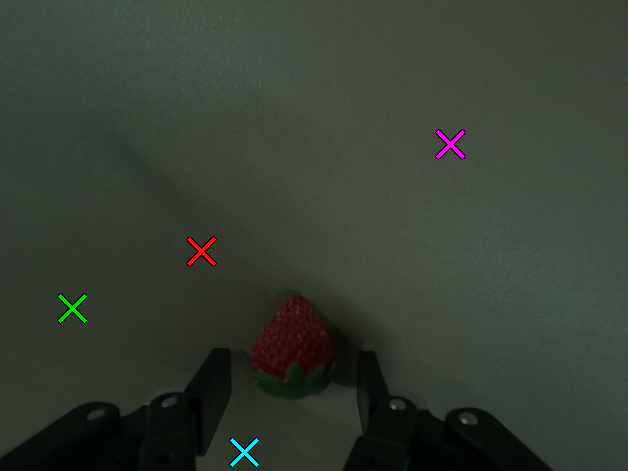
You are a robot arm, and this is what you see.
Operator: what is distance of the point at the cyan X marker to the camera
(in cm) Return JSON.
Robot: {"result_cm": 15.8}
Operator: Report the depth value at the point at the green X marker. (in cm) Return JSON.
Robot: {"result_cm": 15.4}
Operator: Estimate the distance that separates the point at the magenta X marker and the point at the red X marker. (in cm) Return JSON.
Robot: {"result_cm": 10.4}
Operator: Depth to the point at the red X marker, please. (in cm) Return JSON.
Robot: {"result_cm": 15.0}
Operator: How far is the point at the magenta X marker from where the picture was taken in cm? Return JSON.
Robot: {"result_cm": 14.2}
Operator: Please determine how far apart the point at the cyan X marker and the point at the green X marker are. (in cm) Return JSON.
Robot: {"result_cm": 9.3}
